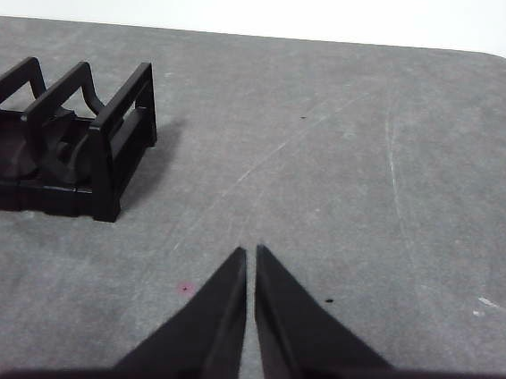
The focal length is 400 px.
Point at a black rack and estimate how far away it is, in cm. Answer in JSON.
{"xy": [46, 159], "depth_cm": 28.1}
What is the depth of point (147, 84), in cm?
34.6
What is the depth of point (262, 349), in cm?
12.4
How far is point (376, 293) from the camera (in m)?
0.257
